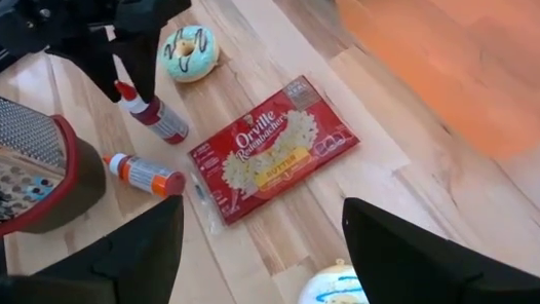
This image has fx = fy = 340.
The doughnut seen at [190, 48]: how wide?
Roughly 2.9 inches
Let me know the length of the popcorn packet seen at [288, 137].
Roughly 6.3 inches
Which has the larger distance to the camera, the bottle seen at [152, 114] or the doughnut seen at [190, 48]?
The doughnut
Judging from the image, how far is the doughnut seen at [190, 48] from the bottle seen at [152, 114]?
Roughly 5.2 inches
